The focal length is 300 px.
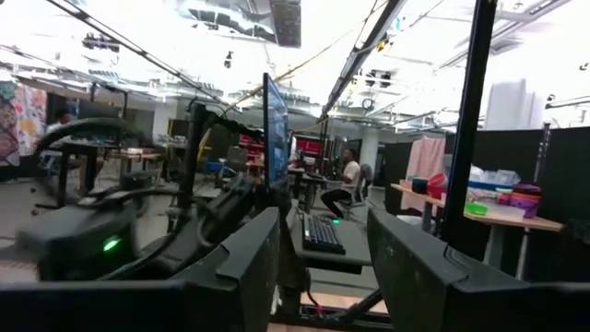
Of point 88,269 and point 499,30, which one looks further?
point 499,30

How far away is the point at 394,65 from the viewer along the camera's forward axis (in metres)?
5.087

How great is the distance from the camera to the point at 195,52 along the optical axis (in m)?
5.055

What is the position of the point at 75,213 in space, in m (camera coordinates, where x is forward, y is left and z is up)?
(0.238, 0.179, -0.036)

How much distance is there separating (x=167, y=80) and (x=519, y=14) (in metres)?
5.134

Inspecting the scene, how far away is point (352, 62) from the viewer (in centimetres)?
397.6

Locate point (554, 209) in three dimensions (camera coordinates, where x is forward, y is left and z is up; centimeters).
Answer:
(226.5, -196.9, -31.5)

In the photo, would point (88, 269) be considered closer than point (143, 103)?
Yes

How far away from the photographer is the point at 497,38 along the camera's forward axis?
3.397 meters

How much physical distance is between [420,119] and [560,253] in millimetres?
3608

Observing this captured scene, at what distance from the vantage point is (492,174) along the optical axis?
2514 millimetres

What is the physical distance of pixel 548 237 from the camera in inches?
89.52

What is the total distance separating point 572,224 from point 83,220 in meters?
2.791

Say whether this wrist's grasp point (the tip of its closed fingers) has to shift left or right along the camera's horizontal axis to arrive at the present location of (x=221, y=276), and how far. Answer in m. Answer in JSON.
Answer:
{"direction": "left", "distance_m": 0.025}

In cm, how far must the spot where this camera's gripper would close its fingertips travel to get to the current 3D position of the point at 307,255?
97.4

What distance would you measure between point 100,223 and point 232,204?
203 mm

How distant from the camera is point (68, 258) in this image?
209 millimetres

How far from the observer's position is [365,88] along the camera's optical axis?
536.5cm

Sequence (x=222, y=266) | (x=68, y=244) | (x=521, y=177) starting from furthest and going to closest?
1. (x=521, y=177)
2. (x=68, y=244)
3. (x=222, y=266)

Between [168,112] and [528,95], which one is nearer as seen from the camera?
[528,95]

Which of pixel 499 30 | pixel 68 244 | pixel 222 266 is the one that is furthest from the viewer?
pixel 499 30

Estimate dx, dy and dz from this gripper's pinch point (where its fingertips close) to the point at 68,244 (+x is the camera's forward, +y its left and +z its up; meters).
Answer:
(0.099, 0.171, -0.035)

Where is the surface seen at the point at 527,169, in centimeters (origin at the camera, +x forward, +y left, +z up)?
(263.3, -204.9, -0.4)

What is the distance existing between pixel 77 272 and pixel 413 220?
12.079ft

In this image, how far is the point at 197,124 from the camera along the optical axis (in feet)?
3.605

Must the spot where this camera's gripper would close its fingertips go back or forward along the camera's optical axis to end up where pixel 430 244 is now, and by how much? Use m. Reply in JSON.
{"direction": "back", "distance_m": 0.034}

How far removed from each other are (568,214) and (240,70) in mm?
4687
